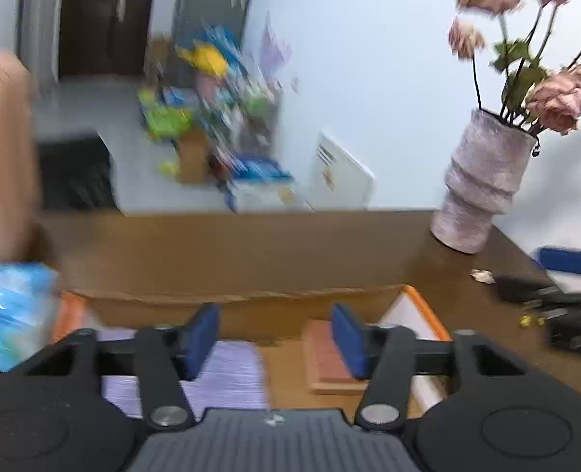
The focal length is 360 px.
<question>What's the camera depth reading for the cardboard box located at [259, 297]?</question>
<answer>In camera coordinates, the cardboard box located at [259, 297] has a depth of 12.6 inches.</answer>
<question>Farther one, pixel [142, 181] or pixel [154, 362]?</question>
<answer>In this photo, of pixel [142, 181] and pixel [154, 362], the more distant one is pixel [142, 181].</answer>
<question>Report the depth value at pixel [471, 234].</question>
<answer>Measured from the camera, pixel [471, 234] is 22.8 inches away.</answer>
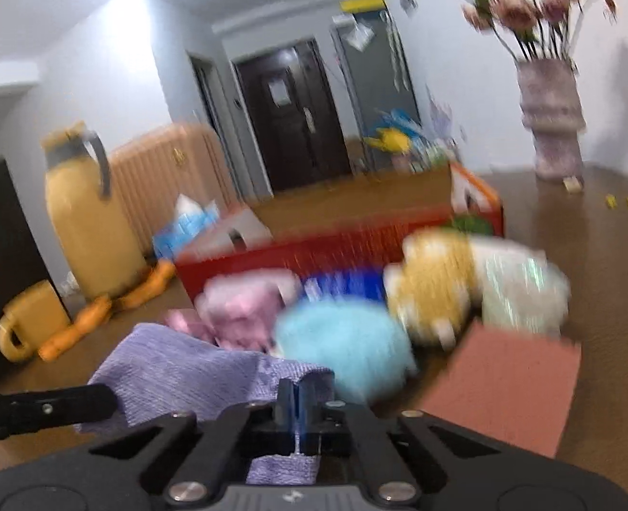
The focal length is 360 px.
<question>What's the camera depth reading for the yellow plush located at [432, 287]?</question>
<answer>In camera coordinates, the yellow plush located at [432, 287] has a depth of 9.0 inches.</answer>
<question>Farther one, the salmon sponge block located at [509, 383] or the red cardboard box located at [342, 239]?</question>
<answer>In this photo, of the salmon sponge block located at [509, 383] and the red cardboard box located at [342, 239], the more distant one is the red cardboard box.</answer>
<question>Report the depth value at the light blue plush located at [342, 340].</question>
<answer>Measured from the camera, the light blue plush located at [342, 340] is 8.1 inches away.</answer>
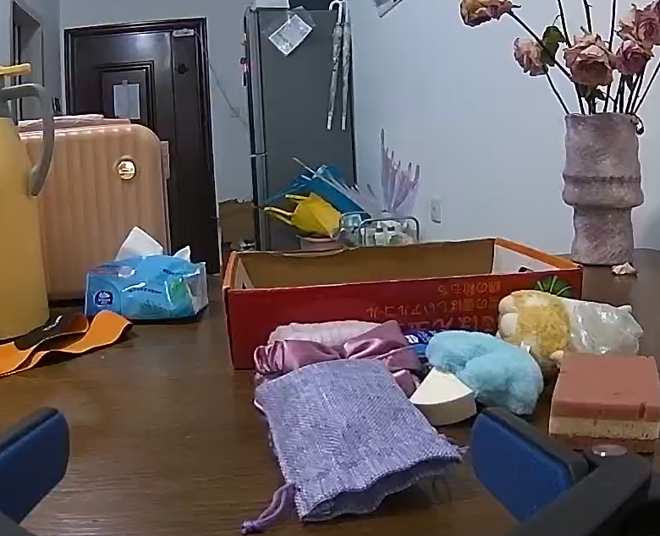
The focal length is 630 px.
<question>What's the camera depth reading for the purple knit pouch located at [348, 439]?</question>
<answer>In camera coordinates, the purple knit pouch located at [348, 439] has a depth of 13.0 inches.</answer>
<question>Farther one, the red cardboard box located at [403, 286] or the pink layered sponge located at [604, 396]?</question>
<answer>In this photo, of the red cardboard box located at [403, 286] and the pink layered sponge located at [604, 396], the more distant one is the red cardboard box.</answer>
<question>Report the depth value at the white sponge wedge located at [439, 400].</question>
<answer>Measured from the camera, the white sponge wedge located at [439, 400] is 15.8 inches away.</answer>
